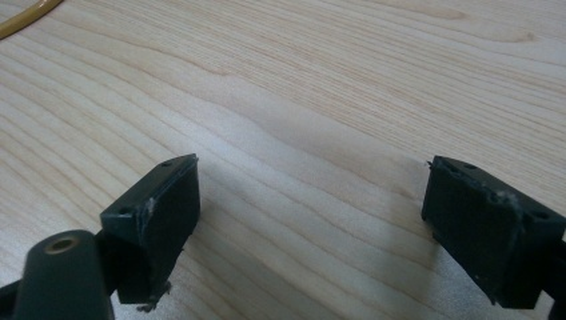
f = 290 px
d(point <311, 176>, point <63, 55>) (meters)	0.15
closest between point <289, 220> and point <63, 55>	point <289, 220>
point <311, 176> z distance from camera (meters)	0.12
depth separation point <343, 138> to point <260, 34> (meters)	0.03
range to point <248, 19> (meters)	0.16
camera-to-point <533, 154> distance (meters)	0.12
